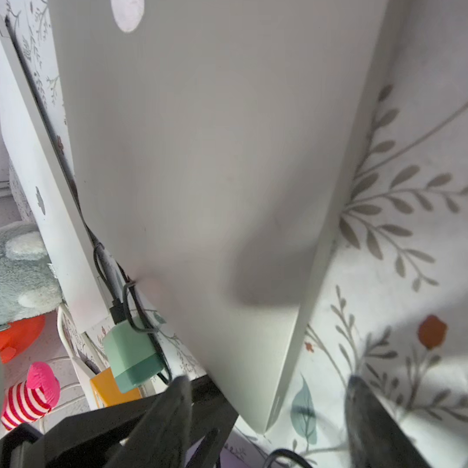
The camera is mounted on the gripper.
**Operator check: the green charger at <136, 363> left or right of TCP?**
left

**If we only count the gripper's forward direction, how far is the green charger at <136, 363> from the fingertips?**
9.4 centimeters

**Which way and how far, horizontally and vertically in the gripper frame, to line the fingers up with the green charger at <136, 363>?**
left: 10.2 centimeters and down: 9.9 centimeters

